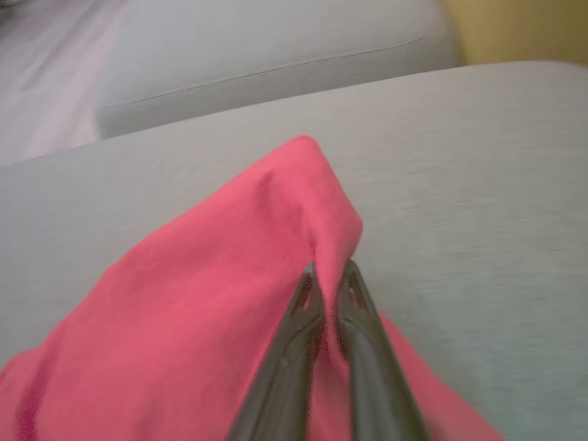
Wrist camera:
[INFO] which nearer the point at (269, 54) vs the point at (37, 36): point at (269, 54)
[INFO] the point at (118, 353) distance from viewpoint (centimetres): 17
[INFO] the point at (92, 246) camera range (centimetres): 24
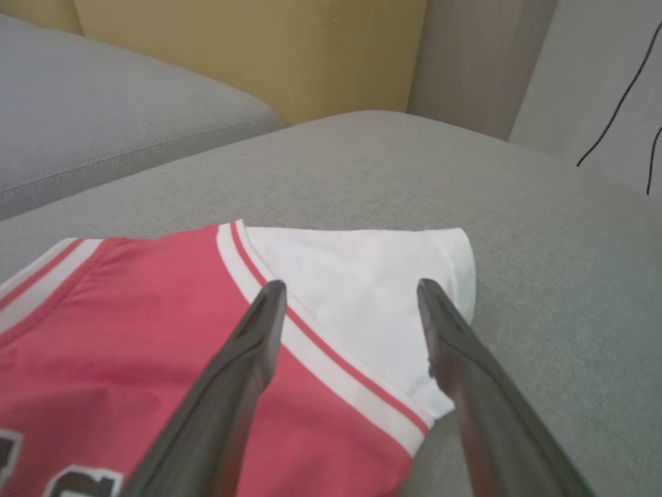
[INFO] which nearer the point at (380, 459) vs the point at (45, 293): point at (380, 459)
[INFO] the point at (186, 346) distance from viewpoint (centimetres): 15
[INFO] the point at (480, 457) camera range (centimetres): 6
